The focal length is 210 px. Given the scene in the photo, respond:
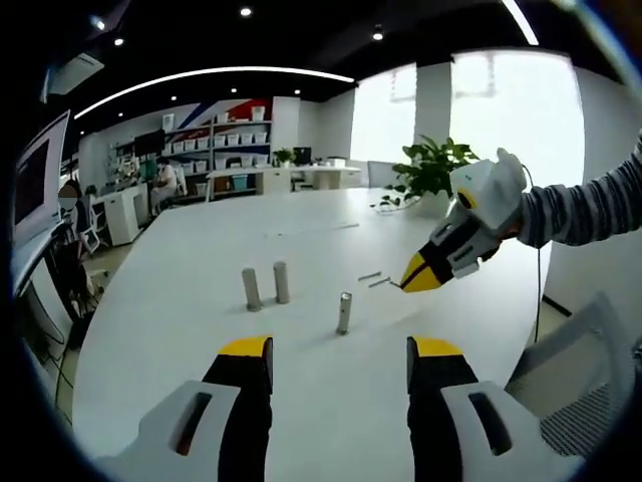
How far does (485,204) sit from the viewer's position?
0.518ft

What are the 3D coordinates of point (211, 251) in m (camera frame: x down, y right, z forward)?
(0.013, -0.305, 0.459)

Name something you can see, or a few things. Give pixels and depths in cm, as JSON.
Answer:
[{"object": "pins", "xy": [344, 312], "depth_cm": 25.3}]

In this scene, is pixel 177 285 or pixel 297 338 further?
pixel 177 285

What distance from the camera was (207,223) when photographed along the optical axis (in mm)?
647

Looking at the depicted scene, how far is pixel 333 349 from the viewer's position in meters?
0.243

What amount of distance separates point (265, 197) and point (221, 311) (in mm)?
859

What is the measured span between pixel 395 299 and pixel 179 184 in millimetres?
4541

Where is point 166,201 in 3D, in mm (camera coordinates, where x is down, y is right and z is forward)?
(-851, -3211, 3018)

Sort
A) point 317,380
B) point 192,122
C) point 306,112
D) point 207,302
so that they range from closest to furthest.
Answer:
point 317,380 → point 207,302 → point 192,122 → point 306,112

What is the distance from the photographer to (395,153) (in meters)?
3.254

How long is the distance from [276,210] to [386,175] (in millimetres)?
1232

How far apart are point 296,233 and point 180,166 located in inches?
195.11

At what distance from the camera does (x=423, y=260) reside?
24.3 cm

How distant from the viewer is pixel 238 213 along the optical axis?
76.1 cm

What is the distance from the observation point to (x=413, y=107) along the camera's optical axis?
2688mm

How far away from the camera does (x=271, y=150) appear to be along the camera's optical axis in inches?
181.89

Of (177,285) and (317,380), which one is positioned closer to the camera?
(317,380)
